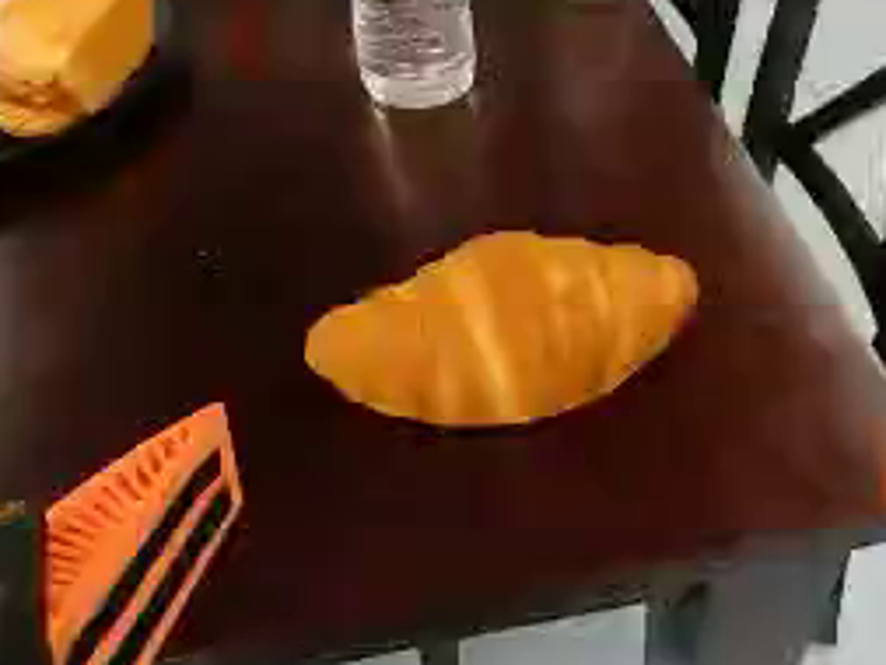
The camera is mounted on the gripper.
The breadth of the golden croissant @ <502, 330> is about 6.8 centimetres.
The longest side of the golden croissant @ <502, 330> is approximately 13.6 centimetres.
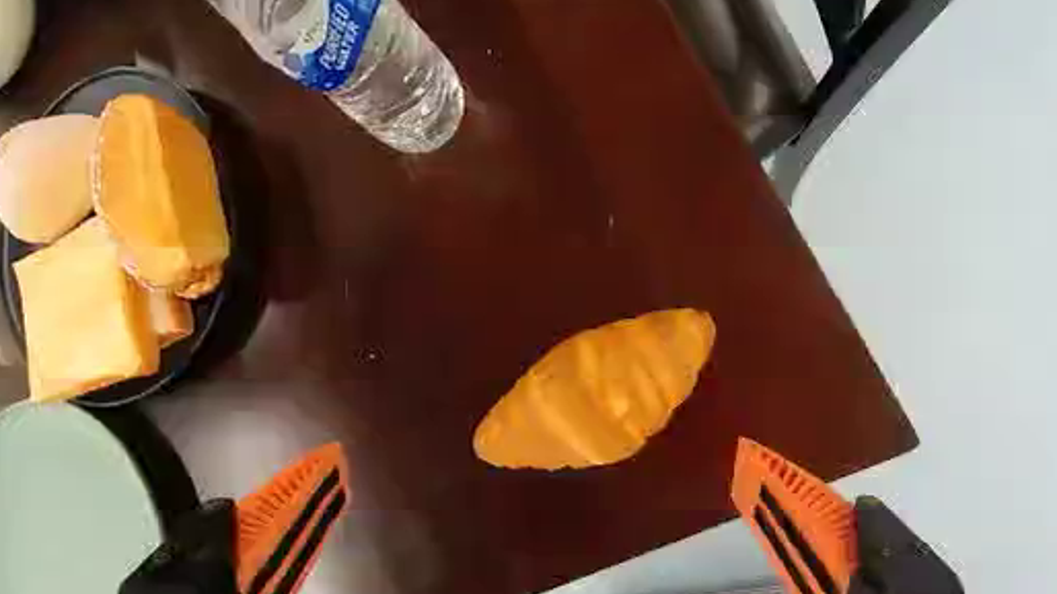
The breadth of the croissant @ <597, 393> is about 7.0 centimetres.
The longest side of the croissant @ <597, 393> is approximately 12.1 centimetres.
